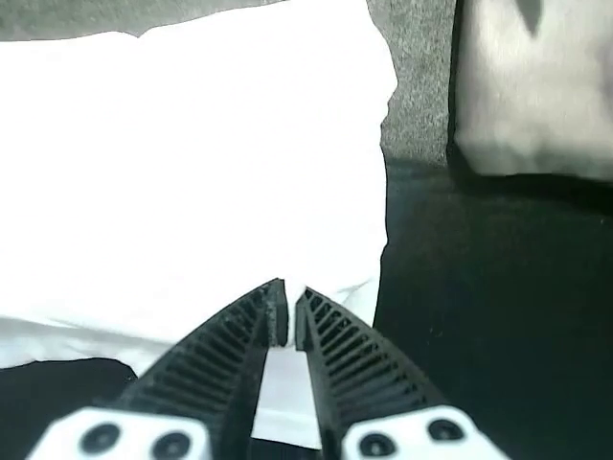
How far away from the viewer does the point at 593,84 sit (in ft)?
0.62

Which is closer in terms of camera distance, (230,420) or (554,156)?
(230,420)

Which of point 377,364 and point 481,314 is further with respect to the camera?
point 481,314

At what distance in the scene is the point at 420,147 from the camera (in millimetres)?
215

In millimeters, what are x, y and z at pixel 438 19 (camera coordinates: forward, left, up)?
(206, -58, 100)

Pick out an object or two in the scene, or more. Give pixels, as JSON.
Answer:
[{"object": "white shirt", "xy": [192, 181]}]

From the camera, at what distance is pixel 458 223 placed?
0.22m

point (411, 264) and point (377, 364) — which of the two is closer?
point (377, 364)

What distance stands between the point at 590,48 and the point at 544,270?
0.11 meters

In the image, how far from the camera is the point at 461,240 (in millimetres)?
222

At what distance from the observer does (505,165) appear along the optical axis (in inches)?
7.71

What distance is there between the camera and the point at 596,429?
242mm

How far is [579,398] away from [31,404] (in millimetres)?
294

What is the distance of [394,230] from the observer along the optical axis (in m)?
0.22

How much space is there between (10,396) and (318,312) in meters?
0.20

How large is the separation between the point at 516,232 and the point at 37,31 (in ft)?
0.82

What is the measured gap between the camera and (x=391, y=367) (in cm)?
9.6

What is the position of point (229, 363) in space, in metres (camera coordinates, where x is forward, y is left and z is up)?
(0.096, 0.019, -0.029)
